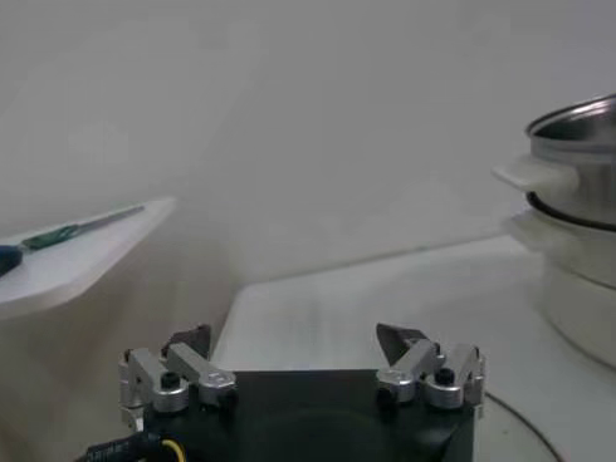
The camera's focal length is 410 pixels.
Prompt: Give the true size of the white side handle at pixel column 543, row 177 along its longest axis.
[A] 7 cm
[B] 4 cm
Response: [A]

